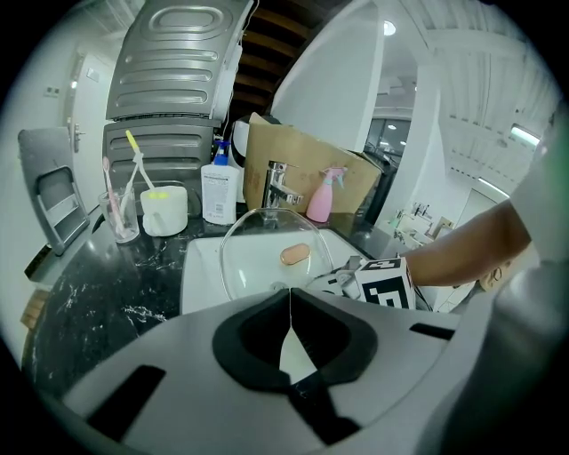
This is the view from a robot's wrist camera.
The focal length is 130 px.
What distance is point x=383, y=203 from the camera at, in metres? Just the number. 1.398
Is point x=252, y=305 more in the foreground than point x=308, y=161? Yes
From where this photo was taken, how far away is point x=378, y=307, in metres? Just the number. 0.063
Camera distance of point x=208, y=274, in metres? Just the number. 0.249
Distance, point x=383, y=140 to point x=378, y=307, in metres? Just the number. 5.920
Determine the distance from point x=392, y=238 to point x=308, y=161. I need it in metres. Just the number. 0.497
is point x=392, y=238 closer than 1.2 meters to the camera Yes
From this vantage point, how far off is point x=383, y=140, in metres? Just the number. 3.748
